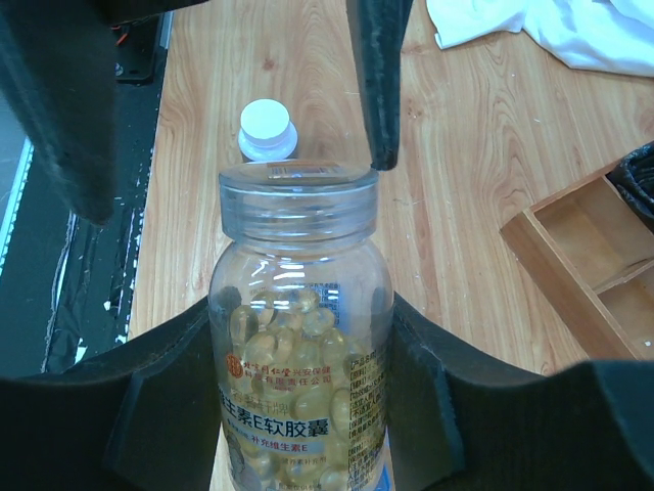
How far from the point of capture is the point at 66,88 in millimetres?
99

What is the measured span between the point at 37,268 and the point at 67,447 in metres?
0.370

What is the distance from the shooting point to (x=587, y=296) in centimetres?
31.3

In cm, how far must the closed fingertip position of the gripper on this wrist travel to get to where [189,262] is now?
24.2

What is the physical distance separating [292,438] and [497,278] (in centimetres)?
31.8

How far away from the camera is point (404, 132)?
420 mm

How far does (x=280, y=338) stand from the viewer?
9.0 cm

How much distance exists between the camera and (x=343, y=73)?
44.7cm

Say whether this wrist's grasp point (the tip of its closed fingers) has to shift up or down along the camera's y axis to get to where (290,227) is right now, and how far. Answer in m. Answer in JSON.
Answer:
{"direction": "up", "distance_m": 0.023}

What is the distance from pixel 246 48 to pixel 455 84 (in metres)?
0.241

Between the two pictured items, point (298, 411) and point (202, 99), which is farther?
point (202, 99)

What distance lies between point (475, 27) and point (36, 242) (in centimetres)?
51.8

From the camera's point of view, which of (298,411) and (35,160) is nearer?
(298,411)

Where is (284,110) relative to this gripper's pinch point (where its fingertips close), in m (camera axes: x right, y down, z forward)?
(-0.025, -0.125, 0.168)

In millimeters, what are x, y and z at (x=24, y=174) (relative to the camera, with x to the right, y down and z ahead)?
(-294, -67, 385)

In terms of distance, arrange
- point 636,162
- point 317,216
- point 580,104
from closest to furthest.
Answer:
point 317,216
point 636,162
point 580,104

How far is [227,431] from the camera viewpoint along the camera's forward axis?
0.108 m

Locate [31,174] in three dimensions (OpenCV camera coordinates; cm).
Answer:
(-28.6, -6.7, 38.4)

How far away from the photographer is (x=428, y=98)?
1.437 ft

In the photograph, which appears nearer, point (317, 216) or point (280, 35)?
point (317, 216)

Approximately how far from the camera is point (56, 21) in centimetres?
10.0

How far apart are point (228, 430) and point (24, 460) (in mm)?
65

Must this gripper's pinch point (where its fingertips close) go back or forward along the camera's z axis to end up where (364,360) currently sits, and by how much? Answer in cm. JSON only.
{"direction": "back", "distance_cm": 5.3}

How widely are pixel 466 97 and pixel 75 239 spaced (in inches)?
16.79

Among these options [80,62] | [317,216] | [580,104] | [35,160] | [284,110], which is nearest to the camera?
[317,216]

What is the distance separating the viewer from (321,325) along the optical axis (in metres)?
0.090

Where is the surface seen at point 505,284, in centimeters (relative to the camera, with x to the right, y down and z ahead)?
(16.7, 3.9, 36.4)
